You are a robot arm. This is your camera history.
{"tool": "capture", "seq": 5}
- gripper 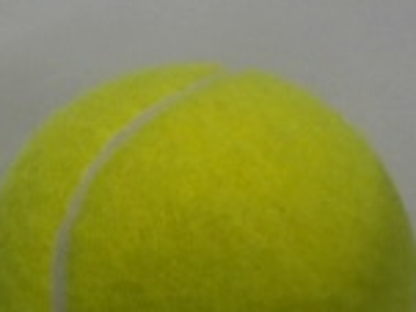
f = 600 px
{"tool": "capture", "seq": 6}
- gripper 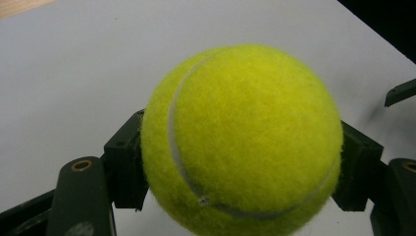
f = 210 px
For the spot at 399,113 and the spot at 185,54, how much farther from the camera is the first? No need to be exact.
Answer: approximately 7 centimetres
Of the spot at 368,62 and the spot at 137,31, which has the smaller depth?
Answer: the spot at 137,31
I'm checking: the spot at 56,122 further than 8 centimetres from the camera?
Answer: yep
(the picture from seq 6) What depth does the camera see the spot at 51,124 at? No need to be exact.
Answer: approximately 19 centimetres
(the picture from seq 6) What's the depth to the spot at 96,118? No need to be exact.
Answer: approximately 20 centimetres
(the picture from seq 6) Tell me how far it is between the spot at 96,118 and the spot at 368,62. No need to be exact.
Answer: approximately 41 centimetres
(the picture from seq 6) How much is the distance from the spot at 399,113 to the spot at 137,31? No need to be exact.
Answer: approximately 39 centimetres
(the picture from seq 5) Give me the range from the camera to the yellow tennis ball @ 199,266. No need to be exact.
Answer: approximately 7 centimetres
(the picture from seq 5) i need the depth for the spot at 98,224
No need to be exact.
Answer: approximately 7 centimetres
